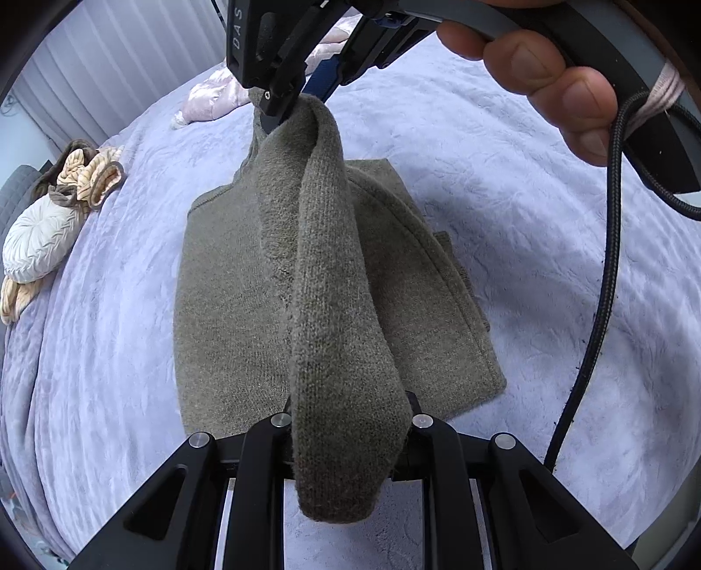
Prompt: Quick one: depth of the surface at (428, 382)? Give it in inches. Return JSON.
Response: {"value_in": 6.1}

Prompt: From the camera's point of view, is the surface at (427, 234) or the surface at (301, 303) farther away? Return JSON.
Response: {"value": "surface at (427, 234)"}

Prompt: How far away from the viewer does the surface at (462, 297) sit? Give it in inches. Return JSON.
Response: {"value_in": 6.6}

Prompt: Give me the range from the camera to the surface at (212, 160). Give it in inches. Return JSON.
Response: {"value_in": 13.4}

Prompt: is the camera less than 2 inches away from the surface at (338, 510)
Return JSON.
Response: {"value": false}

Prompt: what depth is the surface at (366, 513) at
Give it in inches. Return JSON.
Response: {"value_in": 2.6}

